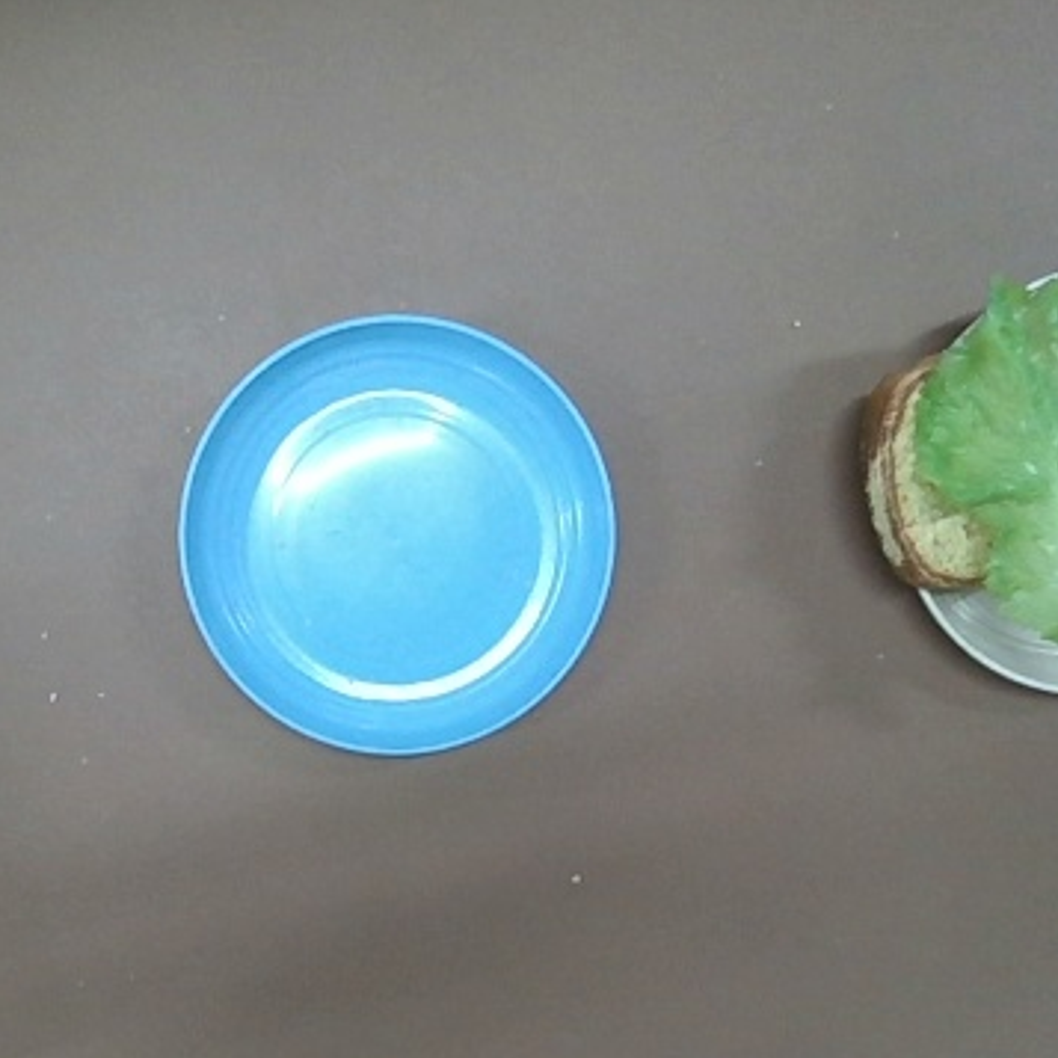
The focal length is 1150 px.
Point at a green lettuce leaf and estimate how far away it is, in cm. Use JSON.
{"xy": [1032, 407], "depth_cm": 48.2}
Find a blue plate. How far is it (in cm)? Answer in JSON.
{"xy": [398, 496], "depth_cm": 53.4}
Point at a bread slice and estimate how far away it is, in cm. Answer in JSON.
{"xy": [932, 546], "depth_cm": 50.4}
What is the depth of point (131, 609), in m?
0.546
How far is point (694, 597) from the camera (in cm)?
55.2
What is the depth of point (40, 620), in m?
0.545
